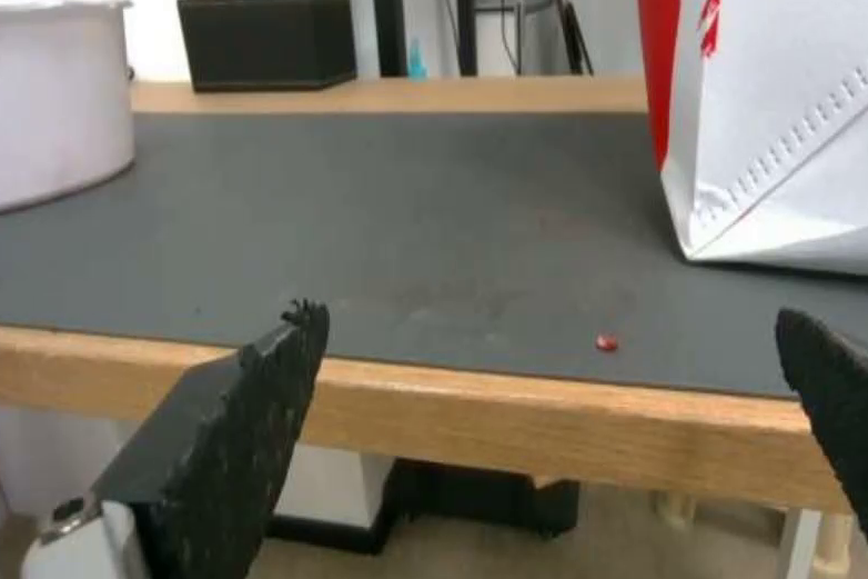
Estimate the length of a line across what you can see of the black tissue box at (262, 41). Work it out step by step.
Actual size: about 22.8 cm
Edges: (185, 46), (351, 37)
Apparent size = sqrt((351 - 185)^2 + (46 - 37)^2) = 166 px
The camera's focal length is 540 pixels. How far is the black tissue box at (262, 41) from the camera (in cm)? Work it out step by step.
Depth = focal length * actual size / apparent size = 540 * 22.8 / 166 = 74.2 cm
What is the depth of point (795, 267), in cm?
26.4
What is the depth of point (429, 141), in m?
0.488
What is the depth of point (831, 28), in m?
0.219
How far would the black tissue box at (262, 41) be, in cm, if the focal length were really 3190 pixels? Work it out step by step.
Depth = focal length * actual size / apparent size = 3190 * 22.8 / 166 = 438.1 cm
